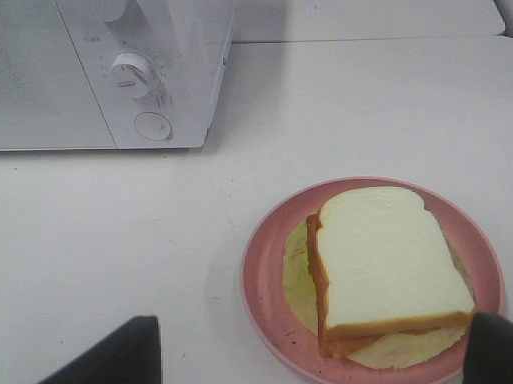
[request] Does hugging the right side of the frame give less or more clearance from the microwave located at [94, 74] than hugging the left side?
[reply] more
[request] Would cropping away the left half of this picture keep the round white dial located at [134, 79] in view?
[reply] no
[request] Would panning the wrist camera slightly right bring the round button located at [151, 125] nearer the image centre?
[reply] no
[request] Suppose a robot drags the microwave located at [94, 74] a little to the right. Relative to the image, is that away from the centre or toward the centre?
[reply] toward the centre
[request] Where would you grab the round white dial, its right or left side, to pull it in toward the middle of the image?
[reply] right
